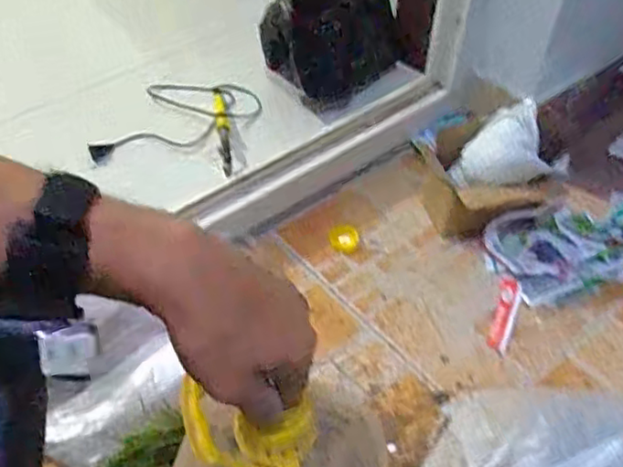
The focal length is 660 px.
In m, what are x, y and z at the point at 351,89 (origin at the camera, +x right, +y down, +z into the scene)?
(0.070, -0.255, 1.170)

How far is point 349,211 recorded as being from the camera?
0.991 meters

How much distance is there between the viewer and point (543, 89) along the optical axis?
104.6cm

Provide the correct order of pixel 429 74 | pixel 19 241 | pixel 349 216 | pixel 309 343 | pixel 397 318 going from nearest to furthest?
pixel 19 241 < pixel 309 343 < pixel 397 318 < pixel 349 216 < pixel 429 74

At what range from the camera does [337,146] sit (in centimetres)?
100.0

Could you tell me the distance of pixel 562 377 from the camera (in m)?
0.819

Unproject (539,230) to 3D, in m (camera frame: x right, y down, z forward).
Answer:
(0.315, -0.004, 0.932)

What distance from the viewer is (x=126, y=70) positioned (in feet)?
3.887

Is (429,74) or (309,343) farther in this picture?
(429,74)

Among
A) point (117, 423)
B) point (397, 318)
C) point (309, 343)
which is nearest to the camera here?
point (309, 343)

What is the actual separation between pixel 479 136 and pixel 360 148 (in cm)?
18.5

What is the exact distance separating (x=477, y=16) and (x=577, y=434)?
66.6cm

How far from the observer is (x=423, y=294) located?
90.4cm

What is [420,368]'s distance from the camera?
82.5 centimetres

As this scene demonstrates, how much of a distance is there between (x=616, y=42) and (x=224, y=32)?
2.719 ft

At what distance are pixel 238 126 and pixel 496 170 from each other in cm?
40.5

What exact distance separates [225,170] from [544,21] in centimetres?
52.6

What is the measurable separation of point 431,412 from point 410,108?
505 mm

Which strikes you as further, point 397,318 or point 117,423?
point 397,318

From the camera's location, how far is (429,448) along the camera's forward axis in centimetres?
73.7

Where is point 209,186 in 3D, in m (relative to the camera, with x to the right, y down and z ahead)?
(-0.146, -0.067, 0.939)

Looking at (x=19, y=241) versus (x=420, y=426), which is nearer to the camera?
(x=19, y=241)

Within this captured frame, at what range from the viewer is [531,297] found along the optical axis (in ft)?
2.883
